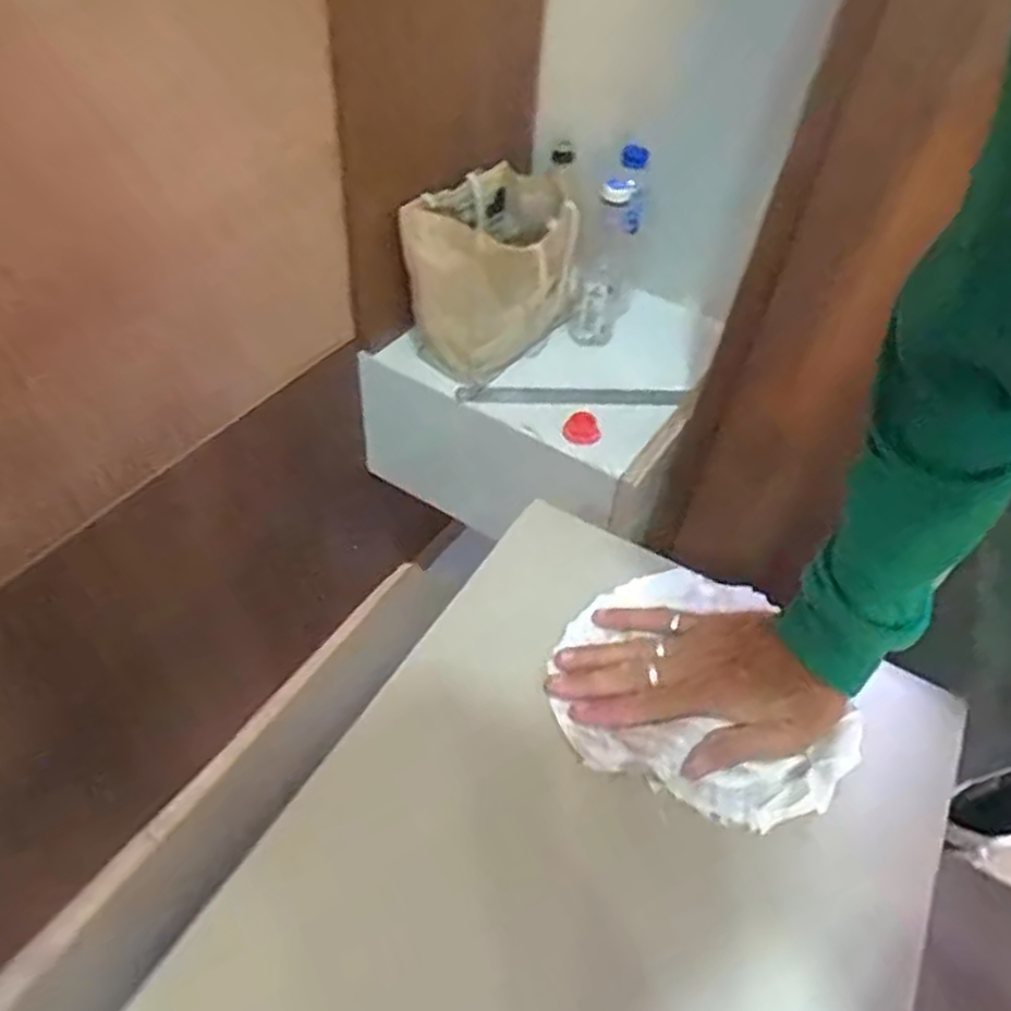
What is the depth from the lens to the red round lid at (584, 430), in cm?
86.9
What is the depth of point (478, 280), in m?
0.844
